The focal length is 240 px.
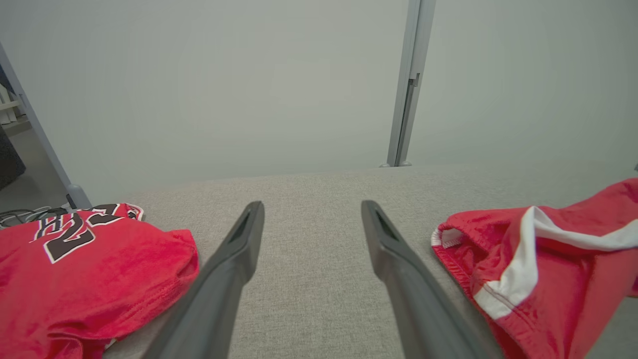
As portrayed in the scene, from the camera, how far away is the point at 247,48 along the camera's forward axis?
585 millimetres

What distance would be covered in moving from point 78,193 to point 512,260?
104.3 cm

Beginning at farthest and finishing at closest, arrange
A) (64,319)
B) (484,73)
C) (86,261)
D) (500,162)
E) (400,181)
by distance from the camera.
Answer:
(484,73)
(500,162)
(400,181)
(86,261)
(64,319)

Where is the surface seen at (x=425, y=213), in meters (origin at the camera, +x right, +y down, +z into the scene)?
(0.140, 0.029, 0.321)

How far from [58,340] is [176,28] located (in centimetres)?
63.4

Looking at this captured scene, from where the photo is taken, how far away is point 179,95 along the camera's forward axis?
2.038 ft

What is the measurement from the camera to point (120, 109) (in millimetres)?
622

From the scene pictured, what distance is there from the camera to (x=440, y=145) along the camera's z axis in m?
0.777

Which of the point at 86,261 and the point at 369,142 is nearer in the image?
the point at 86,261

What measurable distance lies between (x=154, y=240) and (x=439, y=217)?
32.3 cm

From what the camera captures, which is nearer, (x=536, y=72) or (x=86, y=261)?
(x=86, y=261)

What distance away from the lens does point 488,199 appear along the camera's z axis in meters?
0.348

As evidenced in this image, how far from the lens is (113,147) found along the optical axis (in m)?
0.669

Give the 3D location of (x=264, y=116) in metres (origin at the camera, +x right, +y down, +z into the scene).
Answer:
(-0.149, -0.205, 0.671)

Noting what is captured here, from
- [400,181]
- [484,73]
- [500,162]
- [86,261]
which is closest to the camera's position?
[86,261]

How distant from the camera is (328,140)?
72.4 cm

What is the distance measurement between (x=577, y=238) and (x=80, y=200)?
1109 mm

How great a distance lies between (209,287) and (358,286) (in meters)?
0.187

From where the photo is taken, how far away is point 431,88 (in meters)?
0.683

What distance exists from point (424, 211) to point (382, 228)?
0.265 m

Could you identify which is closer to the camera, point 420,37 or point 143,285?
point 143,285

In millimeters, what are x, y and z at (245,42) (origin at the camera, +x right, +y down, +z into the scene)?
(-175, -359, 578)

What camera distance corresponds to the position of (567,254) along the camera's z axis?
209 mm
